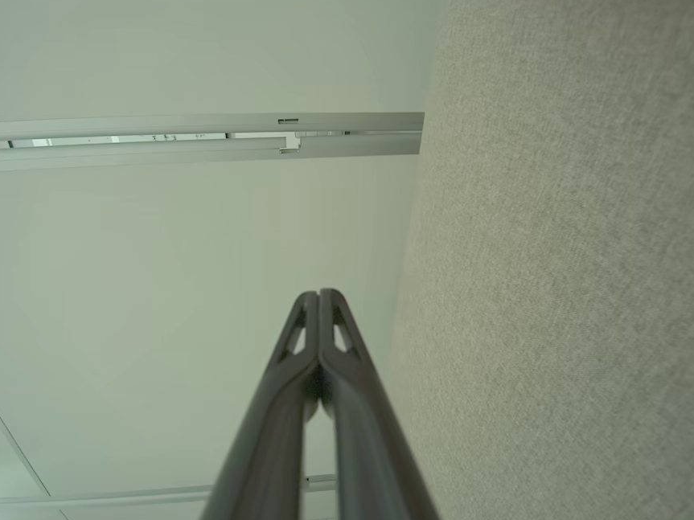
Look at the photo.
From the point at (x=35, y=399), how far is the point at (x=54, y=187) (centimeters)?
55 centimeters.
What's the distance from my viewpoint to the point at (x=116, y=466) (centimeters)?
98 centimeters.
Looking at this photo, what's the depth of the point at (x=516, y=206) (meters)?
0.22 meters.
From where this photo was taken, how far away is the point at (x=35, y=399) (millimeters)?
843 millimeters.
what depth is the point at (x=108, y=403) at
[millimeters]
879 millimeters.
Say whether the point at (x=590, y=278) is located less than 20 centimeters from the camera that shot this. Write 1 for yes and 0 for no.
1
